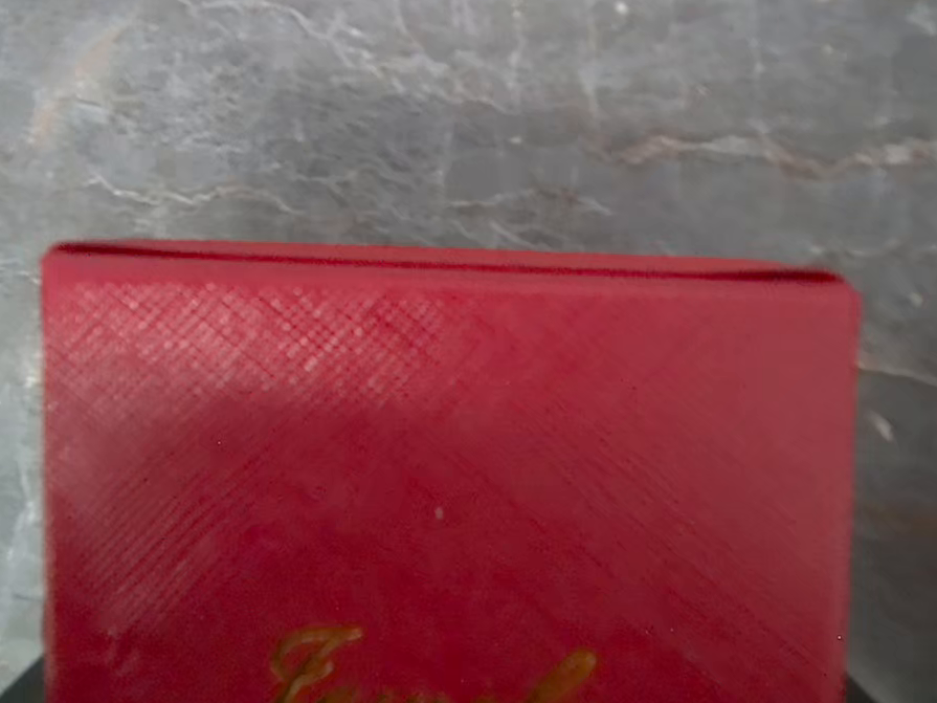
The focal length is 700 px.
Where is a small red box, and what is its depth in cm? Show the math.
Location: (447, 501)
Edges: (47, 565), (846, 565)
Apparent span = 846 − 47 = 799 px
Actual span ≈ 7.7 cm
Depth = focal length × actual span / apparent span = 700 × 7.7 / 799 = 6.7 cm
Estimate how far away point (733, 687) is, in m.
0.07
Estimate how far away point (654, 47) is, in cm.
10.1
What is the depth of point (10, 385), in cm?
12.2
